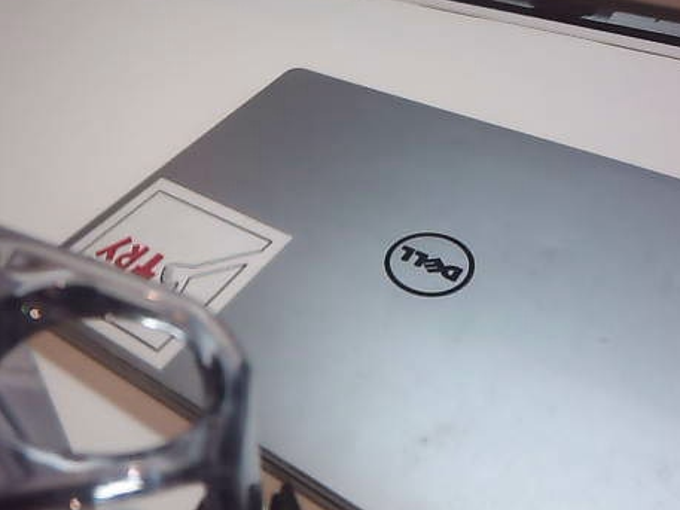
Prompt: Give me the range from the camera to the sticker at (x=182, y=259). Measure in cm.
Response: 31.7 cm

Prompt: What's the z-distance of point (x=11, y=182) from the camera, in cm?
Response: 40.0 cm

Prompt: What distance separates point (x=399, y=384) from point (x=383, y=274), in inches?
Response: 2.3 in

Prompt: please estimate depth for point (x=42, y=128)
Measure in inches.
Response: 17.3 in

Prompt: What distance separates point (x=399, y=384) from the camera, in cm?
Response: 26.3 cm

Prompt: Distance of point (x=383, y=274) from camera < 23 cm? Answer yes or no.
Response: no

